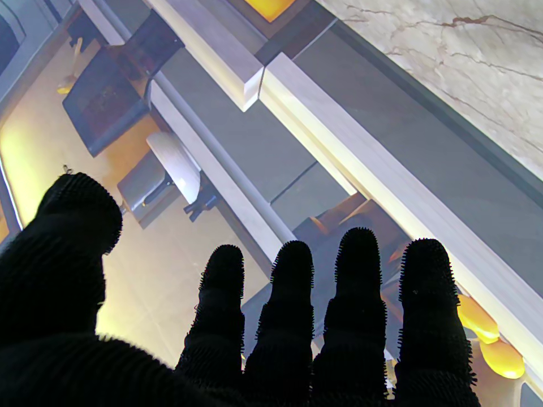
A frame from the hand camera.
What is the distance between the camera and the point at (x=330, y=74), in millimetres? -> 427 mm.
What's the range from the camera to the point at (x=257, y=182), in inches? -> 16.9 in.
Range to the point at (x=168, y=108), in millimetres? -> 509 mm.
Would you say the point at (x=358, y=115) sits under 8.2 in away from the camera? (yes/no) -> No.
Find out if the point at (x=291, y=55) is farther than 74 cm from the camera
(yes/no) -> No.
